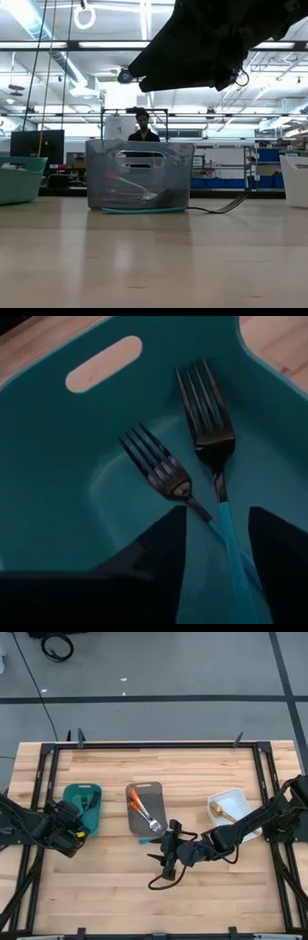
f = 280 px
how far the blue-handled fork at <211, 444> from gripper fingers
around 2.3 inches
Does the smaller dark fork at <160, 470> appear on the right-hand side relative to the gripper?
no
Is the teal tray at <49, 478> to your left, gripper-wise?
yes
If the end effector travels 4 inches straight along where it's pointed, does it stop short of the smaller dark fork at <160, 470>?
no
